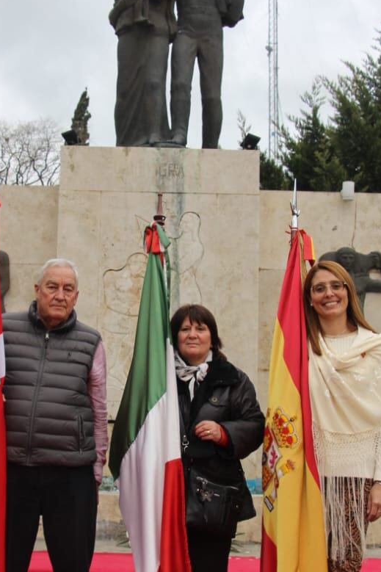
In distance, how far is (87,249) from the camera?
7.52m

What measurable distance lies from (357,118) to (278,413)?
501 inches

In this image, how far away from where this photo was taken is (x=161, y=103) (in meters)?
8.12

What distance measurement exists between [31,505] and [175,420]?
2.31ft

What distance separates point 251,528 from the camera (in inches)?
268

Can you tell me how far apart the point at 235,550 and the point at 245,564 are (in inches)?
27.8

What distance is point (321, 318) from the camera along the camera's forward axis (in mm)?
3405

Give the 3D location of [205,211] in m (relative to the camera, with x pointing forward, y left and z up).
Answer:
(7.60, -0.14, 0.71)

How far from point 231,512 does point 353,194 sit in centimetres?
536

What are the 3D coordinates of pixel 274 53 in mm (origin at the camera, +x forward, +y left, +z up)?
(21478, -2229, 6145)

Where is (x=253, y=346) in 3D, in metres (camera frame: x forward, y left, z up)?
(7.43, -0.59, -0.57)

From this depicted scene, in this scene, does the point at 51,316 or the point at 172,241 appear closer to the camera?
the point at 51,316

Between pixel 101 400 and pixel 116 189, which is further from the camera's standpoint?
pixel 116 189

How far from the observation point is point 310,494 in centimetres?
312

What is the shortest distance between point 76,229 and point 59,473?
4.55 metres

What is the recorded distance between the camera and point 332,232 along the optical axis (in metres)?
8.02

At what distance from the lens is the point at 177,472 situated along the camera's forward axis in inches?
126

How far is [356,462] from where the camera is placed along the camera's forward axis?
314 cm

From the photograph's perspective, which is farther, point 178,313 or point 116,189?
point 116,189

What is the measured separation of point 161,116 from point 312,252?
16.0ft

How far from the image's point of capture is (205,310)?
3.51 metres
